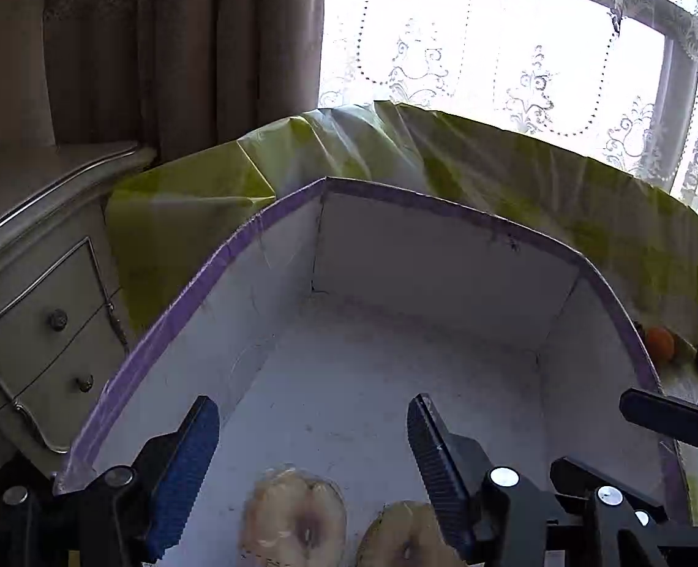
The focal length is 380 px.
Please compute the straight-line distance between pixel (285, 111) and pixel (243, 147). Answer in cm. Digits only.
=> 24.0
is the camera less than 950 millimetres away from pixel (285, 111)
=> yes
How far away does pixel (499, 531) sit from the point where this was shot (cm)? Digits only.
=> 6.2
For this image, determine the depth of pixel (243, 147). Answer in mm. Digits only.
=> 229
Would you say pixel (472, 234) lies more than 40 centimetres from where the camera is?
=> no
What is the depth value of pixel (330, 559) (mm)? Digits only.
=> 151
